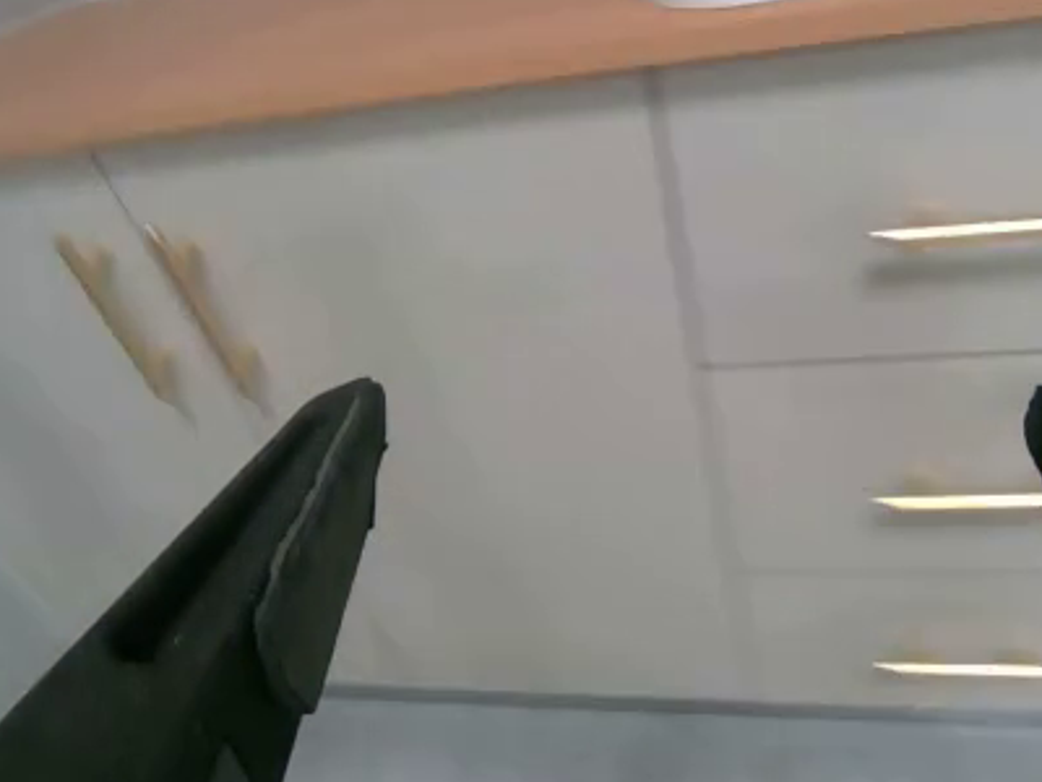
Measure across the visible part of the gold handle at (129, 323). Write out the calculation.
Physical span ≈ 13.7 cm
Endpoints: (83, 251), (176, 395)
Apparent span = √((176 − 83)² + (395 − 251)²) = 171 px
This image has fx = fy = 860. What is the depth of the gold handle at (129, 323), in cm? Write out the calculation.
Distance from the camera = focal length × physical span ÷ apparent span = 860 × 13.7 ÷ 171 = 68.9 cm
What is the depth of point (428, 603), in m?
0.887
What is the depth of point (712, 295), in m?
0.599
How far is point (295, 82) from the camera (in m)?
0.533
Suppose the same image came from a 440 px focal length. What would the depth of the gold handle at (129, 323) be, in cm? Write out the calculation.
Distance from the camera = focal length × physical span ÷ apparent span = 440 × 13.7 ÷ 171 = 35.3 cm
